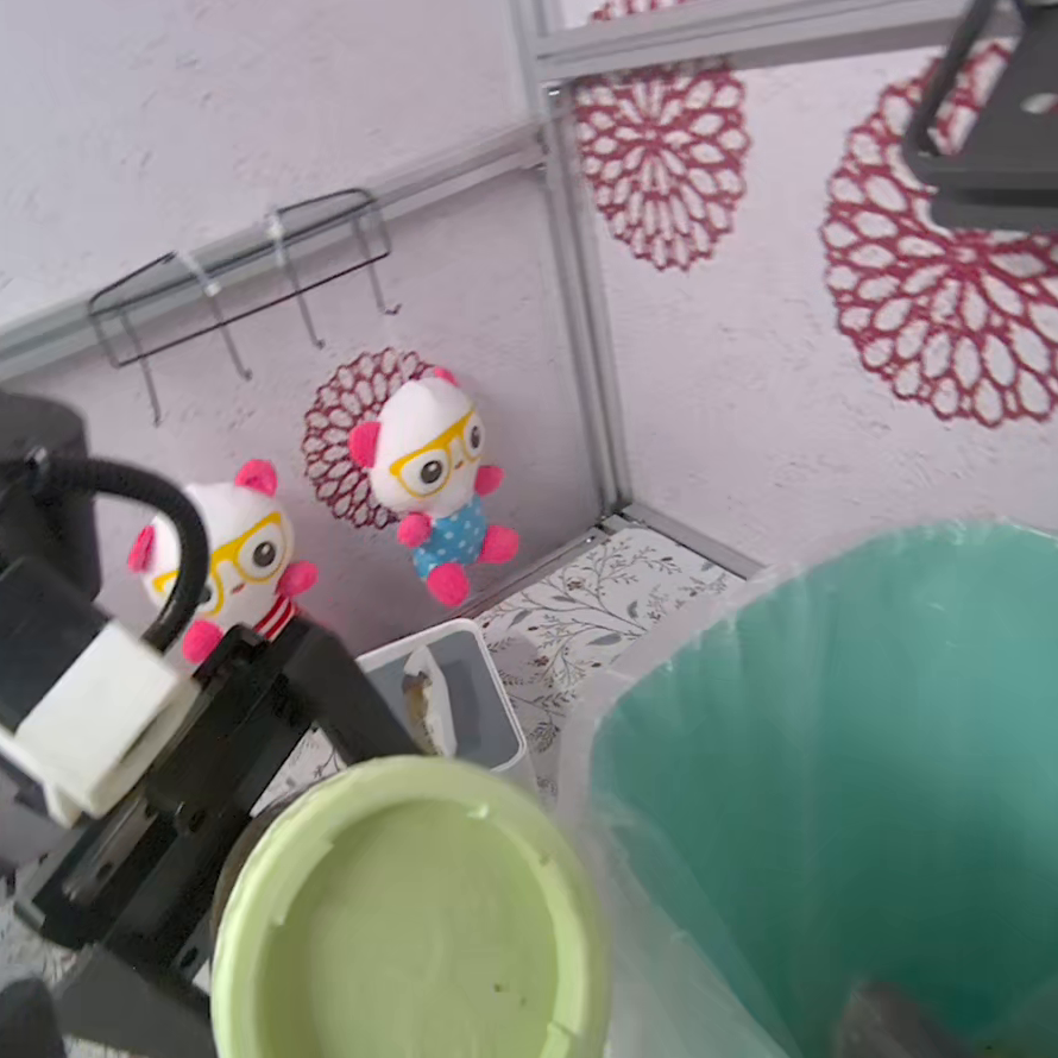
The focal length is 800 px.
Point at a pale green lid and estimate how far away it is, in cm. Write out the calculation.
Pixel: (404, 1001)
Edges: (219, 1055), (604, 935)
Size in the image = sqrt((604 - 219)^2 + (1055 - 935)^2) = 403 px
Real size: about 7.3 cm
Distance from the camera = focal length * real size / size in the image = 800 * 7.3 / 403 = 14.5 cm
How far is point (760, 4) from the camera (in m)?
0.495
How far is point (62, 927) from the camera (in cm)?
22.1
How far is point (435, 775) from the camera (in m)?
0.152
